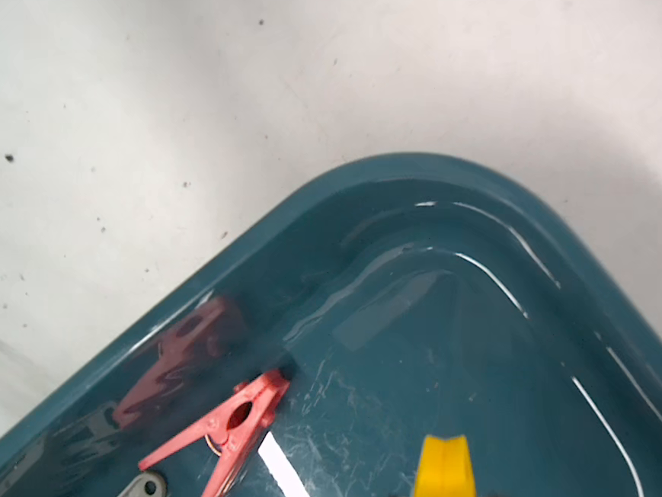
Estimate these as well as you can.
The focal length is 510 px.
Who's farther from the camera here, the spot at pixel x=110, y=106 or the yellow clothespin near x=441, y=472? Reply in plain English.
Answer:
It's the spot at pixel x=110, y=106.
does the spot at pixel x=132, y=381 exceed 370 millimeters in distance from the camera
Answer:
no
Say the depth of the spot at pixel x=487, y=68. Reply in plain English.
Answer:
Around 175 millimeters.
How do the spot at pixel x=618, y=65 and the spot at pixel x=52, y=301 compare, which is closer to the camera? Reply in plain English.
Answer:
The nearer one is the spot at pixel x=618, y=65.
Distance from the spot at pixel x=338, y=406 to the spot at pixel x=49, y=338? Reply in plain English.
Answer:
Roughly 112 millimeters.
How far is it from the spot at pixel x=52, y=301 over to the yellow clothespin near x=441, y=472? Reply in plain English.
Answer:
approx 179 millimeters
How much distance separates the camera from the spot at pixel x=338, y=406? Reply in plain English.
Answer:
That's 185 millimeters.
